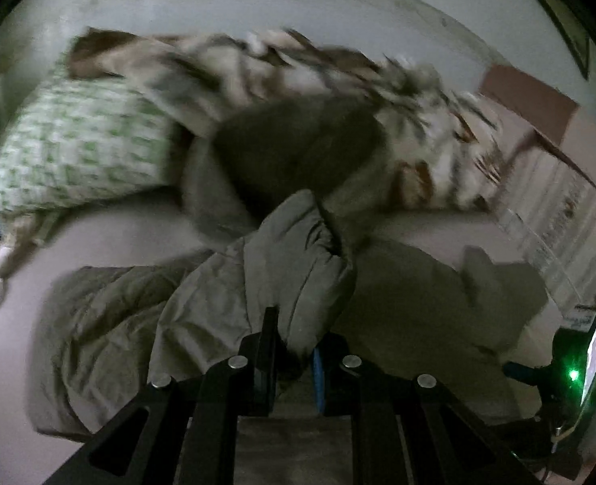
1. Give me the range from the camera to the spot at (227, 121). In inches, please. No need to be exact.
around 10in
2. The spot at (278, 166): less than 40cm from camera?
yes
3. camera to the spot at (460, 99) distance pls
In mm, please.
around 565mm
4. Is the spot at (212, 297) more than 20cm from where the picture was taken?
no
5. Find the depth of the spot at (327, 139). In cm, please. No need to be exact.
around 30cm
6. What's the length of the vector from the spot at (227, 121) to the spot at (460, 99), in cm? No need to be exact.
around 75cm
